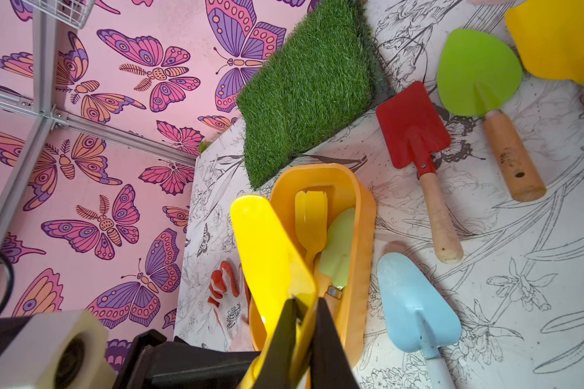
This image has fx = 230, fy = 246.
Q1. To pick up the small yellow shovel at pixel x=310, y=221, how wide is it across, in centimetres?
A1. roughly 5.0 centimetres

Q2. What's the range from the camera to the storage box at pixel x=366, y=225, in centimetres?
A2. roughly 26.7 centimetres

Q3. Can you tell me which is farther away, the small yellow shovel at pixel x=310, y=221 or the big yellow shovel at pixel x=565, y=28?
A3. the small yellow shovel

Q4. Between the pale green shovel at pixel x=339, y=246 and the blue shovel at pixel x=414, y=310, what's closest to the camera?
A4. the blue shovel

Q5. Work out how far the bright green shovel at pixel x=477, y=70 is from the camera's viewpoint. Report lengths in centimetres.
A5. roughly 24.9 centimetres

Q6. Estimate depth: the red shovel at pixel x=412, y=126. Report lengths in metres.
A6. roughly 0.283 metres

